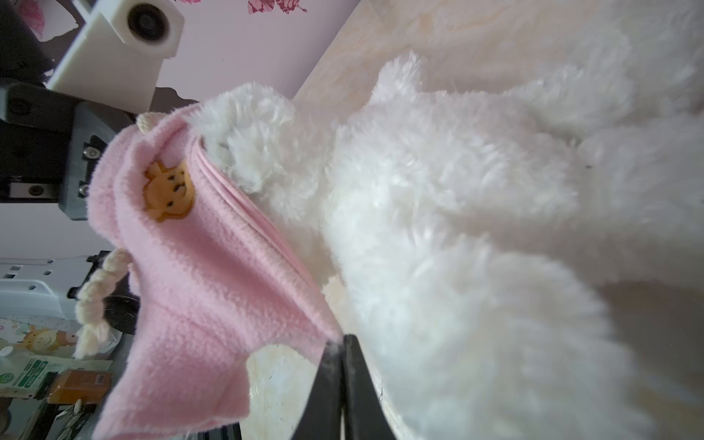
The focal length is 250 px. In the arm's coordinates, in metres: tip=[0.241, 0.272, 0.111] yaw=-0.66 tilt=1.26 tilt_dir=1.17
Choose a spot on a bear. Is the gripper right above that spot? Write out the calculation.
Bear: at (247, 145)
Going straight down, the gripper lands at: (339, 349)
Offset right in the image ≈ -0.008 m
Offset up in the image ≈ 0.069 m
Image right, in the arm's axes = (cos(yaw), sin(yaw)) = (cos(-0.66), sin(-0.66)) = (0.790, -0.613)
Image up, in the arm's axes = (-sin(yaw), cos(yaw)) = (0.613, 0.790)
Move = offset right · image right + offset up · image up = -0.008 · (0.790, -0.613) + 0.069 · (0.613, 0.790) = (0.036, 0.059) m
Target = tip + move = (0.241, 0.272) + (0.036, 0.059) = (0.277, 0.331) m
Length of the move = √(0.036² + 0.059²) = 0.069 m
Lined up (within 0.02 m)? 0.069 ≥ 0.02, so no
